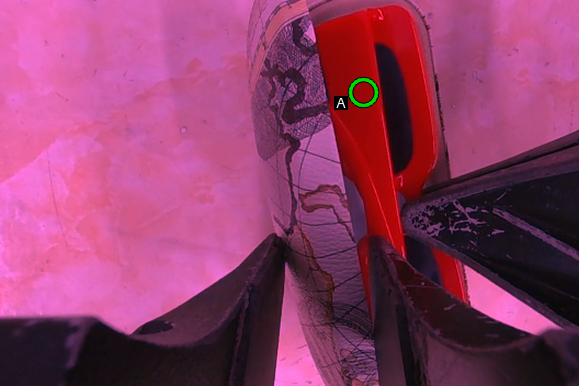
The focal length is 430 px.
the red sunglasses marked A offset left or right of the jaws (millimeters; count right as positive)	+11
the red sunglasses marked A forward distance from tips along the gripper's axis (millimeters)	34
